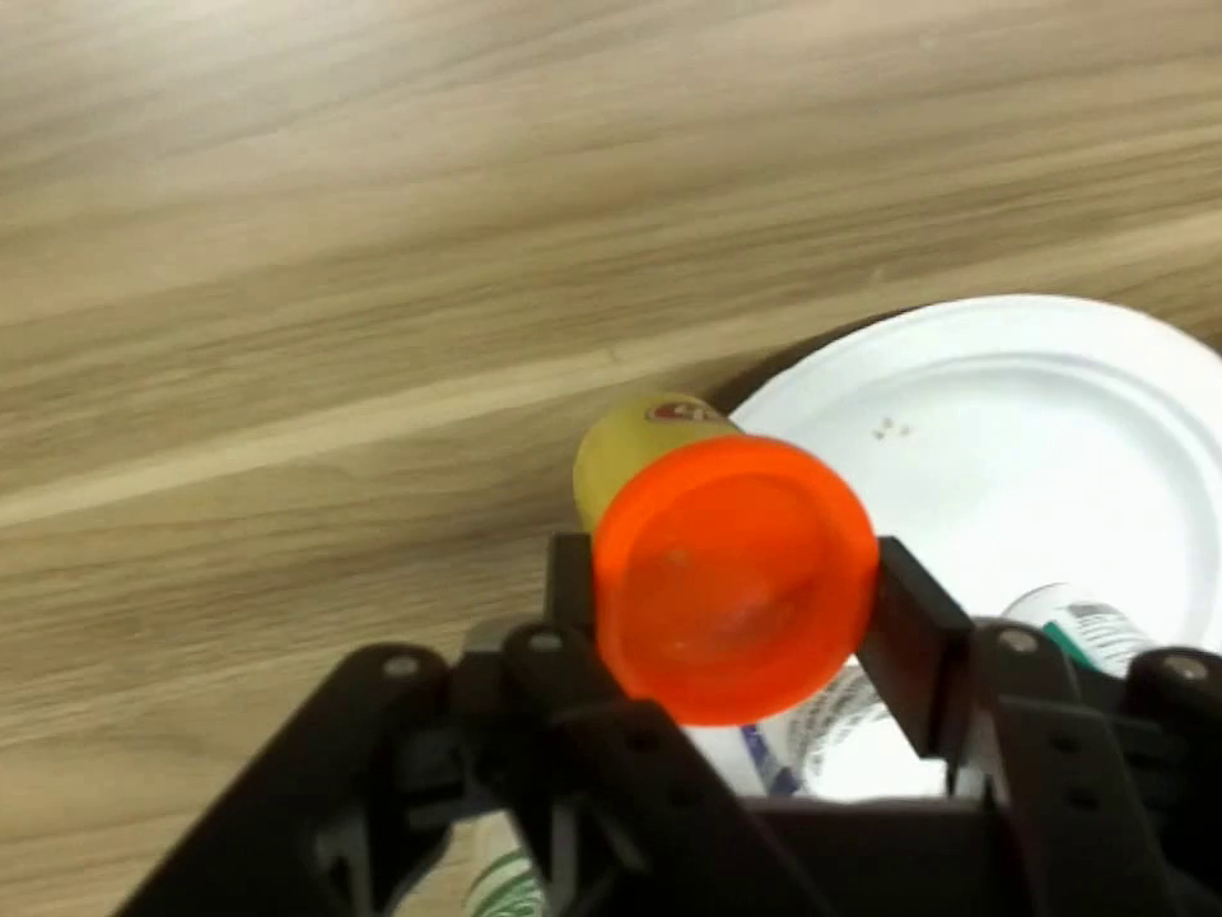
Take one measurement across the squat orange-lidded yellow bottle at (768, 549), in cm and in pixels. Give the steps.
Real size: about 4.7 cm
Opposite edges: (594, 577), (873, 533)
Size in the image = sqrt((873 - 594)^2 + (577 - 533)^2) = 282 px
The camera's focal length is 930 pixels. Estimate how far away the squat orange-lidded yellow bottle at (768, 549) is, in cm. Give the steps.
Distance = focal length * real size / size in the image = 930 * 4.7 / 282 = 15.5 cm
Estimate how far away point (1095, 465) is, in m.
0.287
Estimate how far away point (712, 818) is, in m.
0.084
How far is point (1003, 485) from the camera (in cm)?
28.8
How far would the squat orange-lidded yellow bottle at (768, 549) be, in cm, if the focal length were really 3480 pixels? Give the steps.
Distance = focal length * real size / size in the image = 3480 * 4.7 / 282 = 58.0 cm
